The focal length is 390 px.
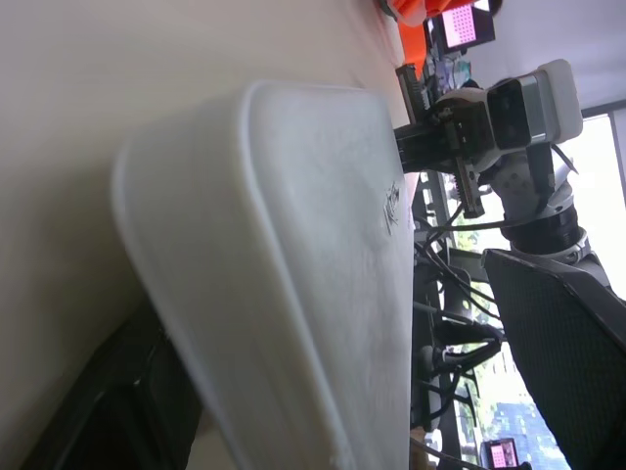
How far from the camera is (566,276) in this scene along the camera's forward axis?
72 millimetres

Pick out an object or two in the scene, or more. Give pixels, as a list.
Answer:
- bright window [605, 195]

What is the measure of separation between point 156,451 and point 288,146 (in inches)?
2.12

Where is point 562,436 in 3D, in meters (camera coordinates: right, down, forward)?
(0.047, 0.038, 0.072)

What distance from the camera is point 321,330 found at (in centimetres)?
6.2

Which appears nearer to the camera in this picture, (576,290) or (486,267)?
(576,290)

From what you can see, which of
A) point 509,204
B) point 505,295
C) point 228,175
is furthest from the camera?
point 509,204

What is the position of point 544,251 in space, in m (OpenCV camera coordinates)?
(0.202, 0.013, 0.334)

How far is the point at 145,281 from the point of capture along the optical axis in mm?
58

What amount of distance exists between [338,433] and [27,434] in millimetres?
51

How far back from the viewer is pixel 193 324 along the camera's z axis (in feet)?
0.192

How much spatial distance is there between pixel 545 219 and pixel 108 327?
34.6cm

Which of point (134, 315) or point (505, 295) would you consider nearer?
point (134, 315)

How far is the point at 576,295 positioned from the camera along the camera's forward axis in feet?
0.216

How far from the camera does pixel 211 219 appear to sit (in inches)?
2.12

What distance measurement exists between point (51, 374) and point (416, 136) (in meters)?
0.244

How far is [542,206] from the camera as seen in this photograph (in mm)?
294

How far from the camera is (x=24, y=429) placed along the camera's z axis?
0.202 ft
